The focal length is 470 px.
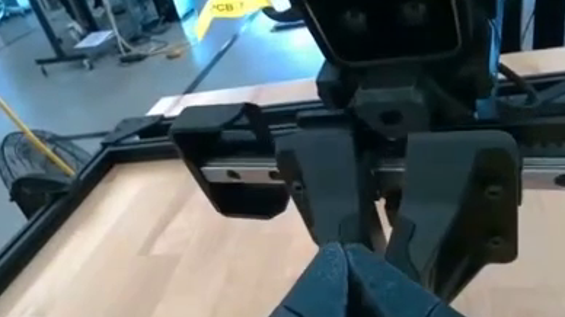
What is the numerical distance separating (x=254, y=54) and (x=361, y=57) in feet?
11.273

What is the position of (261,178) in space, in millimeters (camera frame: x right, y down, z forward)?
(-8, 8, 190)

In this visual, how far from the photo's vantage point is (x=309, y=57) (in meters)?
3.209

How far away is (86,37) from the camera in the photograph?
470.6cm

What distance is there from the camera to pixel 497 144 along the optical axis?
5.16 inches

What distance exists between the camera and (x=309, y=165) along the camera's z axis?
0.158m

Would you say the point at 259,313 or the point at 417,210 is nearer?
the point at 417,210

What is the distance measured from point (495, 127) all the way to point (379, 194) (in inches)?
1.80

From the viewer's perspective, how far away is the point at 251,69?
10.785 feet

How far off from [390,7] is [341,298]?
0.098 meters

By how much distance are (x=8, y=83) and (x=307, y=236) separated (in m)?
4.803

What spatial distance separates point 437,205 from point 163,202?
379mm

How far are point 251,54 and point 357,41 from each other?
3.450m

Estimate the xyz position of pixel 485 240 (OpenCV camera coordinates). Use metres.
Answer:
(0.068, 0.028, 0.156)

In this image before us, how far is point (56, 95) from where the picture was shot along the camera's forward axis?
3804 mm

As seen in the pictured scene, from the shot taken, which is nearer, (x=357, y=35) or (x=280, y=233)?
(x=357, y=35)

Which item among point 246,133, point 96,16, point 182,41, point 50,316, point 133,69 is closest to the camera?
point 246,133

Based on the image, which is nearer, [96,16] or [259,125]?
[259,125]

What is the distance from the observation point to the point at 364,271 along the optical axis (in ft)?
0.286

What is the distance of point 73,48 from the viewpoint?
4.462 meters

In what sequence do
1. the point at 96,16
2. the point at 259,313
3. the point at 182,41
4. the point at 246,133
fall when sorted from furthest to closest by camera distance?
the point at 96,16
the point at 182,41
the point at 259,313
the point at 246,133

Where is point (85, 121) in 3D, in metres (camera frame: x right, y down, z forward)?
(-1.318, -0.246, 3.191)

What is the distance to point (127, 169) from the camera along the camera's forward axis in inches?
21.79
